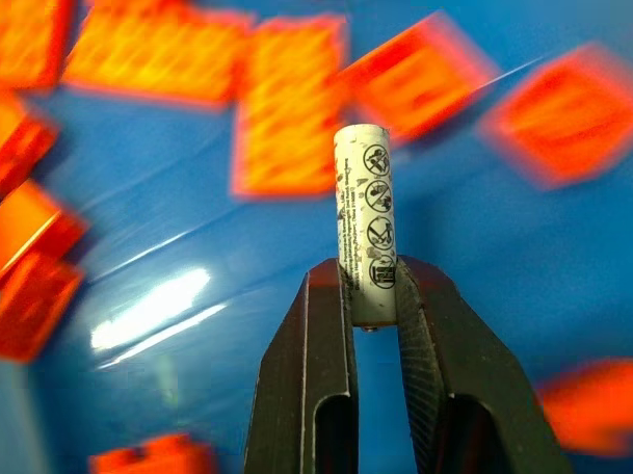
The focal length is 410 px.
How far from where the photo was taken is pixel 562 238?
12.7cm

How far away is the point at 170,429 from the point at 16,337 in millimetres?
57

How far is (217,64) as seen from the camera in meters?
0.145

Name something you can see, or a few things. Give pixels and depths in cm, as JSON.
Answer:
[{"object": "battery", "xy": [364, 219], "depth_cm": 9.5}]

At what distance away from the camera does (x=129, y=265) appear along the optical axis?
5.41 inches

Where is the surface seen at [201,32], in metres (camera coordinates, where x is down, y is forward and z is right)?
(-0.075, 0.149, -0.042)

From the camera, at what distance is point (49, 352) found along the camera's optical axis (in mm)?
130

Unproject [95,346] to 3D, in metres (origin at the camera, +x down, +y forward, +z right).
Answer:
(0.036, 0.130, -0.072)

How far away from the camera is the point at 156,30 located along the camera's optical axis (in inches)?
5.88

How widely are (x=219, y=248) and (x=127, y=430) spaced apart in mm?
62

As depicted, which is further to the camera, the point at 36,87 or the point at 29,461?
the point at 36,87

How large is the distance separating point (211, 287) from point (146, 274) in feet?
0.077

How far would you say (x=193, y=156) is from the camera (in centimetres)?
14.5

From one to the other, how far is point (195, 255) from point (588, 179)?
12.8 centimetres

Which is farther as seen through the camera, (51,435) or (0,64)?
(0,64)

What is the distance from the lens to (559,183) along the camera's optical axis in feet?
0.427

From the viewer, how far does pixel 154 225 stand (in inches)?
5.53

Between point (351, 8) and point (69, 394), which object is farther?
point (351, 8)
